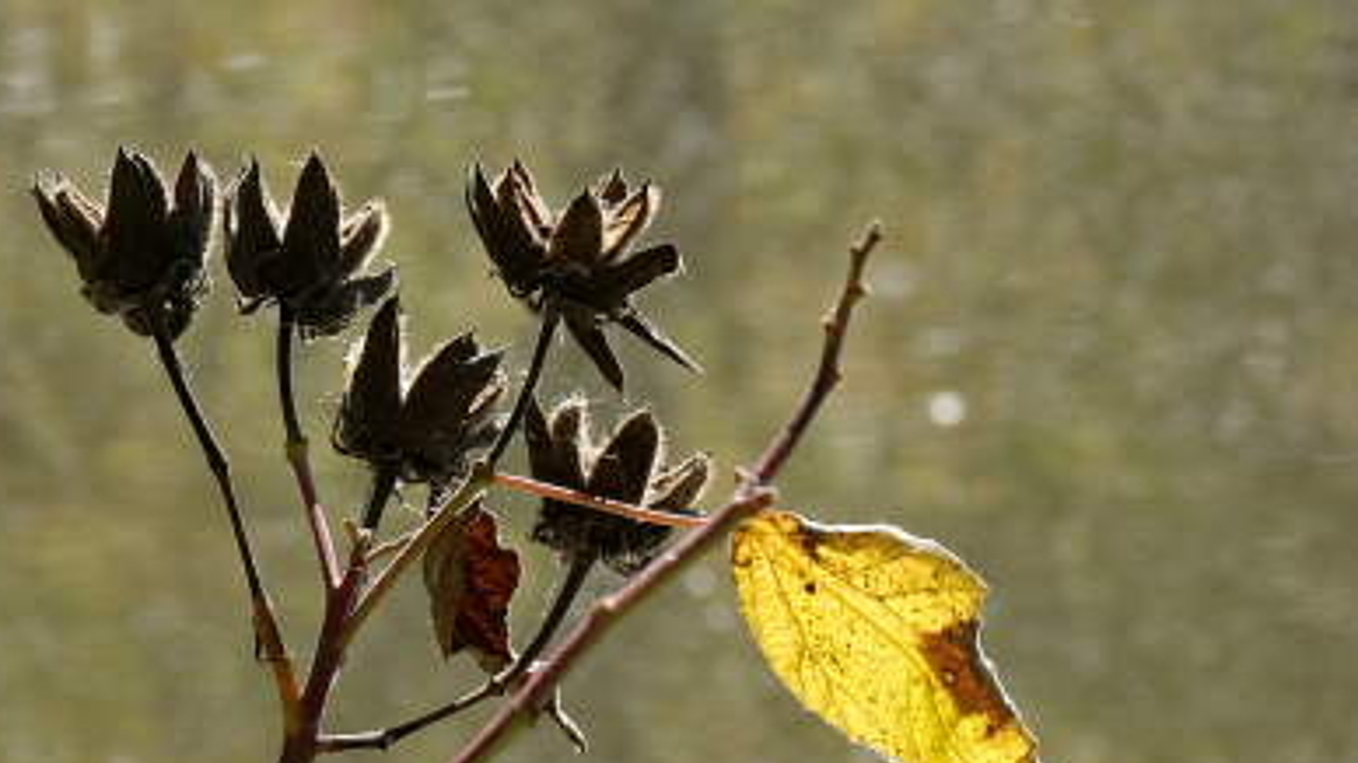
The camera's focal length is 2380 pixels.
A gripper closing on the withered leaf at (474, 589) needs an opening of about 1 cm.
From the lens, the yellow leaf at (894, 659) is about 27 cm away.
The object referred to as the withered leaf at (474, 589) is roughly 2 cm long.
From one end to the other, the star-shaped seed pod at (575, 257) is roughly 3 cm.
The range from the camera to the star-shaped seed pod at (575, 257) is 27 cm.
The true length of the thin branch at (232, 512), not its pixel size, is 5 cm.
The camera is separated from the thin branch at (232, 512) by 27 cm.
